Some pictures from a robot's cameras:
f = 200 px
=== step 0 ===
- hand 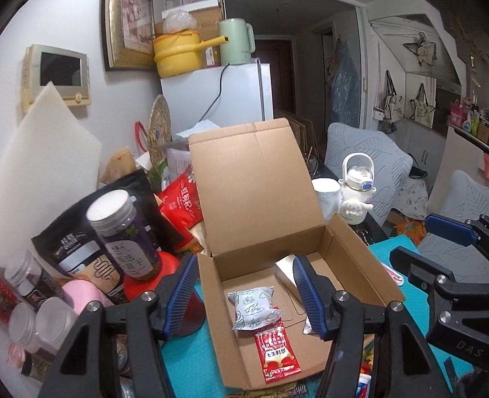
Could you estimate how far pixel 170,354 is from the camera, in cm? 25.9 cm.
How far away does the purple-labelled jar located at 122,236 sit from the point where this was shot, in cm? 18.3 cm.
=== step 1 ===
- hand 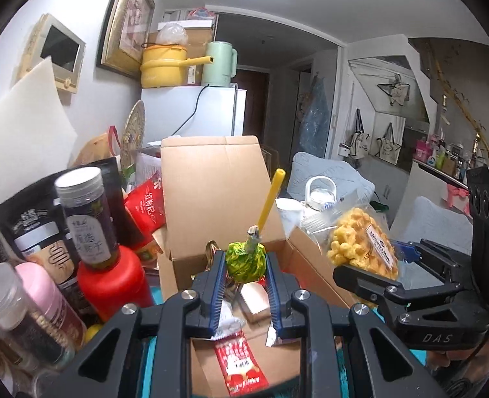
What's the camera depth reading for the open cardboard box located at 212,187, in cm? 38.2 cm.
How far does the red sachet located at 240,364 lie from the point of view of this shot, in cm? 21.9 cm.
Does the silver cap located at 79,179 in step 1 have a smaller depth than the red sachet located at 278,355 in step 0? Yep.
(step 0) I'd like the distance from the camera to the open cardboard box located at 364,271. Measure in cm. 27.4 cm.
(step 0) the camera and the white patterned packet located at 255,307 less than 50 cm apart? Yep.
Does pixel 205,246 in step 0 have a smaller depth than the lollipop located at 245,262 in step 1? Nope.
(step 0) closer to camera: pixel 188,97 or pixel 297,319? Pixel 297,319.
